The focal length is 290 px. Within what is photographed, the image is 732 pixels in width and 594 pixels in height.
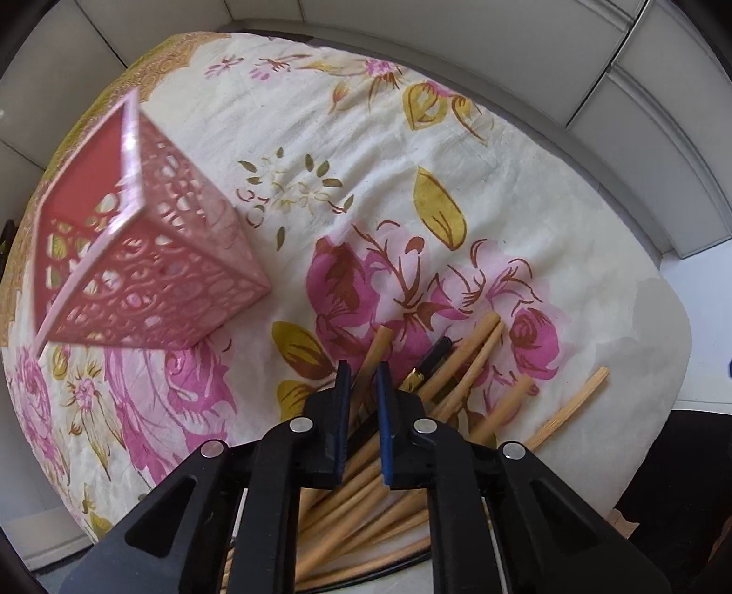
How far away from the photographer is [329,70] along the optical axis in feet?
0.586

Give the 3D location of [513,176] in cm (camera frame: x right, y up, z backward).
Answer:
(9.2, 7.6, -15.2)

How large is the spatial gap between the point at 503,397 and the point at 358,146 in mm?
167

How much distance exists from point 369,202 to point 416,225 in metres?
0.029

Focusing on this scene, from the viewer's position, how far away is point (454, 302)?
0.141 meters

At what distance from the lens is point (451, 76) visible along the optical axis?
0.533 m

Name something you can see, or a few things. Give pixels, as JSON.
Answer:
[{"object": "pink perforated holder", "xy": [147, 257]}]

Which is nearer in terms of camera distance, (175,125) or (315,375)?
(315,375)

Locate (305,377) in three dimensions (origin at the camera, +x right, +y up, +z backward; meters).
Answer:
(-0.031, -0.041, -0.140)

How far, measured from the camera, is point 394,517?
0.392 feet

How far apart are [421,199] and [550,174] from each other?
0.318 ft

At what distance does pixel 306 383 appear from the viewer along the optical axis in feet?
0.456

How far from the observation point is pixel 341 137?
0.537ft

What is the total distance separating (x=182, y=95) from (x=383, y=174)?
0.773 feet

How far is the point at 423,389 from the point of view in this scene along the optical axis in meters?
0.133

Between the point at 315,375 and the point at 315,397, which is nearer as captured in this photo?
the point at 315,397

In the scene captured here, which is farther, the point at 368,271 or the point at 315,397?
the point at 368,271

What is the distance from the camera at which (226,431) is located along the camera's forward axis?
13.6 cm
